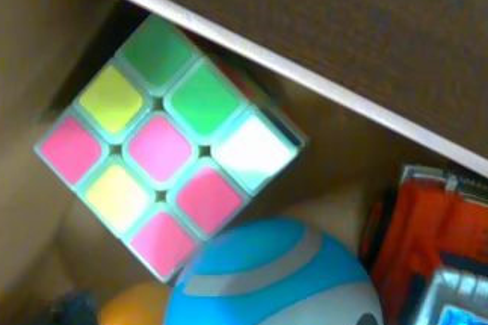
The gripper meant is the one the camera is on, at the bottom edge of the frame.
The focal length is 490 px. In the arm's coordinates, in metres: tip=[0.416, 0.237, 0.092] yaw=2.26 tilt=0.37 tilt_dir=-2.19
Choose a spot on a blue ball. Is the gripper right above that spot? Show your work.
Blue ball: pixel (272, 319)
Spot straight below the gripper: (301, 264)
Offset right in the picture ~ -0.005 m
Offset up in the picture ~ -0.011 m
Picture right, in the arm's axes = (cos(yaw), sin(yaw)) = (cos(2.26), sin(2.26)) = (-0.636, 0.772)
Picture up, in the arm's axes = (-sin(yaw), cos(yaw)) = (-0.772, -0.636)
Move = offset right * picture right + offset up * picture up = -0.005 * (-0.636, 0.772) + (-0.011) * (-0.772, -0.636) = (0.012, 0.003) m
Goal = tip + move = (0.416, 0.237) + (0.012, 0.003) = (0.428, 0.240) m
Length of the move = sqrt(0.012**2 + 0.003**2) = 0.012 m
Lined up (within 0.02 m)? 0.012 < 0.02, so yes
